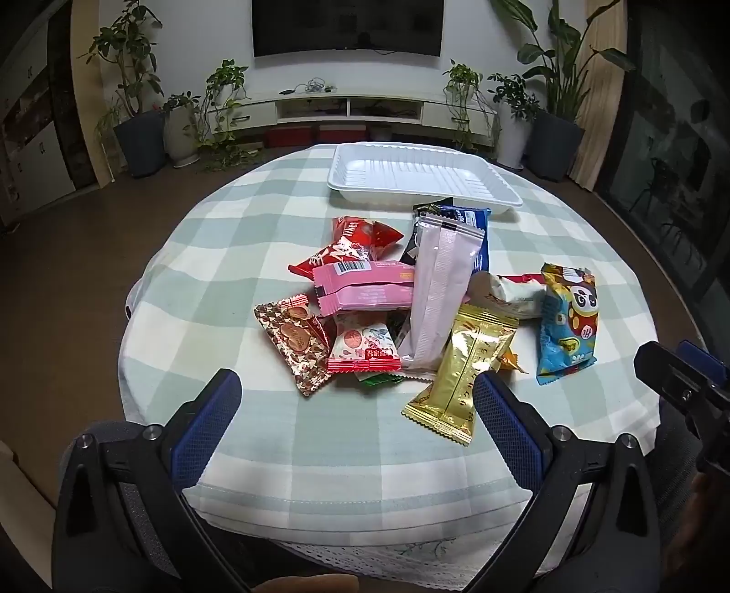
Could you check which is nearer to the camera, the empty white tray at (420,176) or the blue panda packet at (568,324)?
Of the empty white tray at (420,176) and the blue panda packet at (568,324), the shallower in depth is the blue panda packet.
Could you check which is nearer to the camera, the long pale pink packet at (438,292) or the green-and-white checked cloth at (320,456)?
Of the long pale pink packet at (438,292) and the green-and-white checked cloth at (320,456), the shallower in depth is the green-and-white checked cloth.
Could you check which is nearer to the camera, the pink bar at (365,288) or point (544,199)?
Of the pink bar at (365,288) and point (544,199), the shallower in depth is the pink bar at (365,288).
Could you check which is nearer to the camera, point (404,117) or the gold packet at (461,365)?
Of point (404,117) and the gold packet at (461,365), the shallower in depth is the gold packet at (461,365).
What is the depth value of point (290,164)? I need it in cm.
The estimated depth of point (290,164) from the camera is 45.0 cm.
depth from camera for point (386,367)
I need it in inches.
Point (386,367) has a depth from the camera of 6.9 in.
